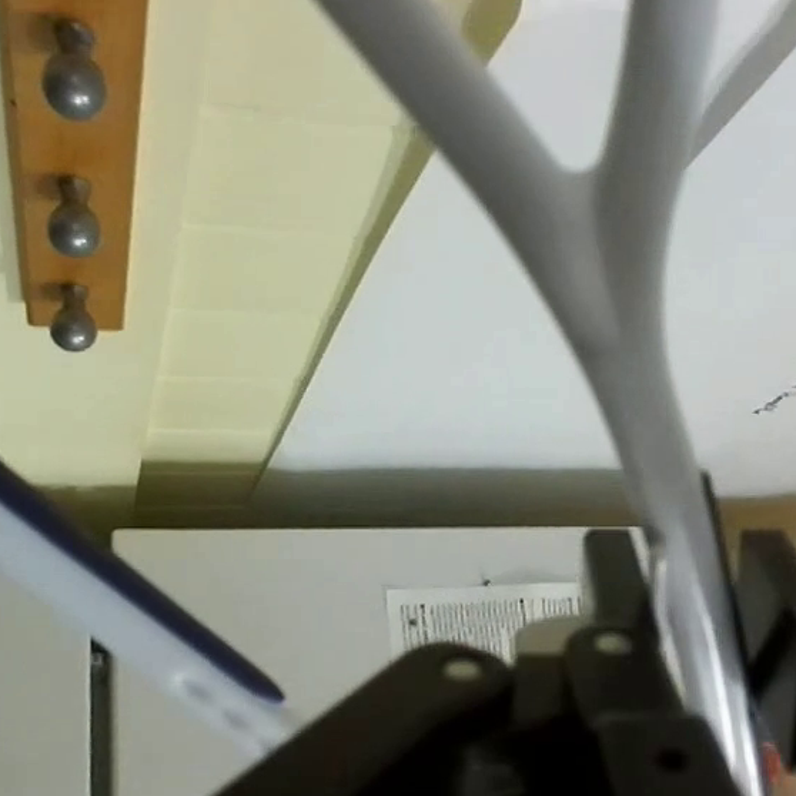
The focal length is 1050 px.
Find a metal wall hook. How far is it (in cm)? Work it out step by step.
Location: (74, 231)
Edge pixels: (74, 176), (74, 257)
Apparent size = 257 - 176 = 81 px
Physical size ≈ 3.1 cm
Distance = focal length * physical size / apparent size = 1050 * 3.1 / 81 = 40.2 cm
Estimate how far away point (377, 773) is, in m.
0.101
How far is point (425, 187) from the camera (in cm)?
46.4
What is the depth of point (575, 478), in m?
0.881
